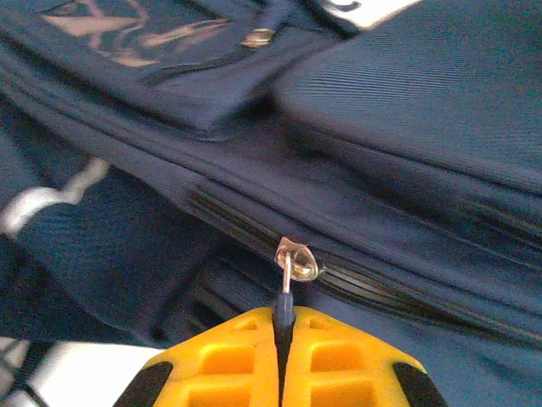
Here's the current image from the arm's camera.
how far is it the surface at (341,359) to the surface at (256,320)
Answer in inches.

They're about 1 inch apart.

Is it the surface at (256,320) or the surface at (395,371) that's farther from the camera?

It would be the surface at (256,320).

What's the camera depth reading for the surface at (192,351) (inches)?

Looks like 3 inches.

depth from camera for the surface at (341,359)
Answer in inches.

It's 3 inches away.

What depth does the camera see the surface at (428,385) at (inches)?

Roughly 2 inches.

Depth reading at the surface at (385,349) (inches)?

Roughly 3 inches.

